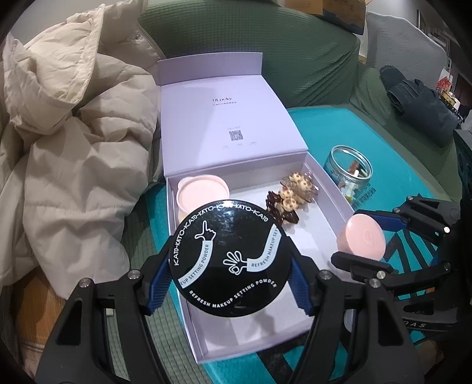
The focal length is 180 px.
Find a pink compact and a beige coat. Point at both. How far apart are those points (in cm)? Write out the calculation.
Pink compact: at (197, 191), depth ~ 19.6 cm
Beige coat: at (102, 151), depth ~ 16.7 cm
Offset in the image plane ~ 12.0 cm
Depth offset = 19.6 - 16.7 = 2.9 cm
Distance = sqrt(offset in the image plane**2 + depth offset**2) = sqrt(12.0**2 + 2.9**2) = 12.3 cm
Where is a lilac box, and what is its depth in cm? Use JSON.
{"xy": [225, 124], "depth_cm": 27.1}
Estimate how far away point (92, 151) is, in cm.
15.1
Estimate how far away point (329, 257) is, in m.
0.211
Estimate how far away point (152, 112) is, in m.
0.231
